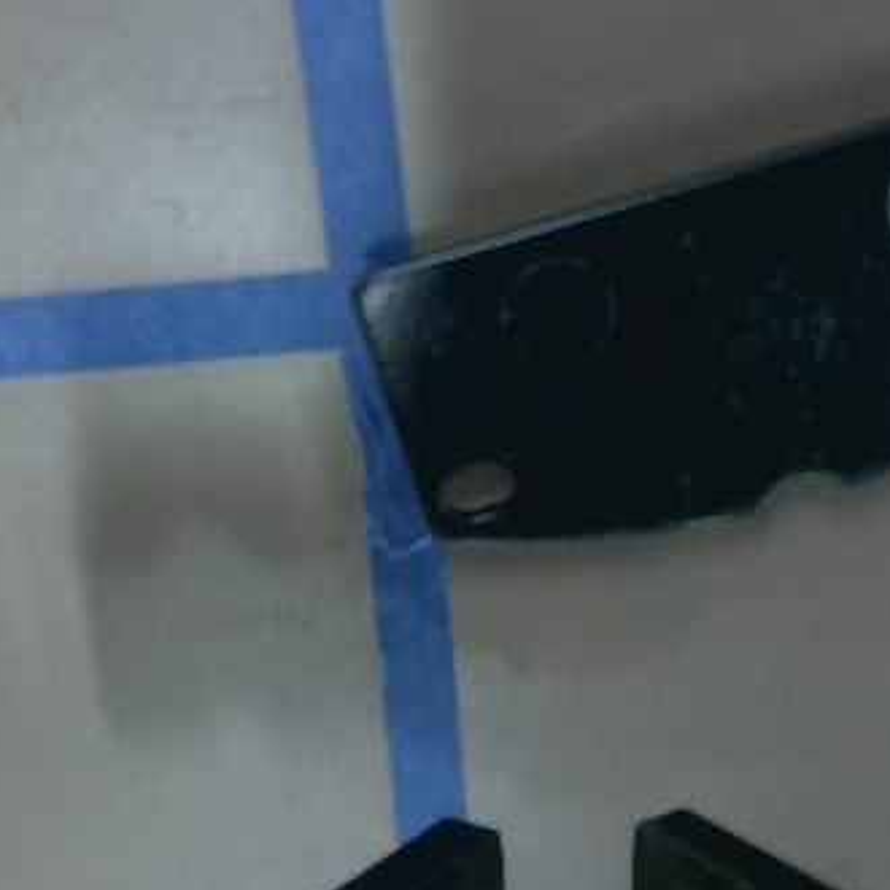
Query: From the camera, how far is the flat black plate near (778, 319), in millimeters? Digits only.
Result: 143
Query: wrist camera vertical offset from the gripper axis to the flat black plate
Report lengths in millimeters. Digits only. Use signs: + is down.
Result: -67
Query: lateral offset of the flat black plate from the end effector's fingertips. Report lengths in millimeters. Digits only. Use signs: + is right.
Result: +24
